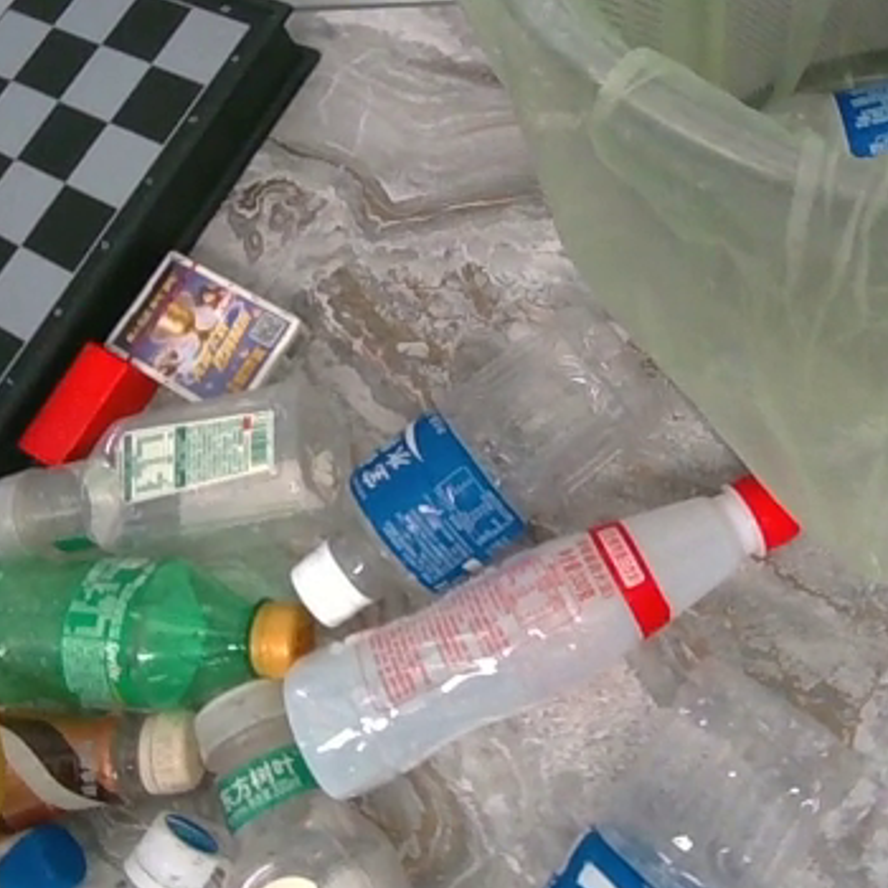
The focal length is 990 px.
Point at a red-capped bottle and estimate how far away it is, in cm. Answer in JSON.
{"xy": [523, 648], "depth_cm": 35.7}
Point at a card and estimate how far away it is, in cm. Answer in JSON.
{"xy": [199, 323], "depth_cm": 48.6}
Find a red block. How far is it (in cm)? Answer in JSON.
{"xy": [84, 407], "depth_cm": 47.0}
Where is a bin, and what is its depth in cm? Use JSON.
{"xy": [673, 163], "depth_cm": 15.6}
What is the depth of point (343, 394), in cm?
47.3
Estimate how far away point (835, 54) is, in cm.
44.4
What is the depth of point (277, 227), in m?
0.520
